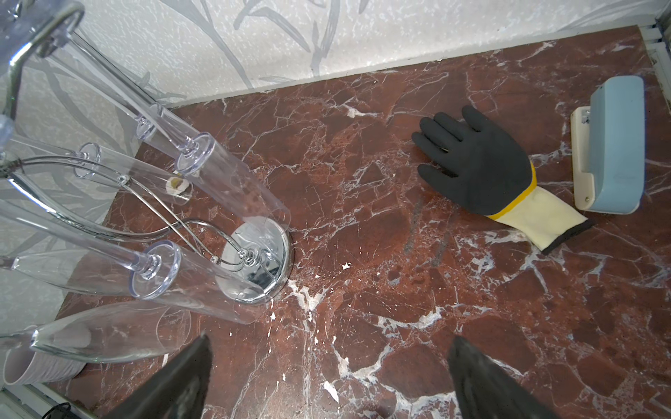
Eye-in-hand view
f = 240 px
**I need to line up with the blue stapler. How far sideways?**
Right 13 in

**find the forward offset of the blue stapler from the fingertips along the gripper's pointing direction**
9 in

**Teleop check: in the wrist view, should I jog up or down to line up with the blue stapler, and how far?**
Up 2 in

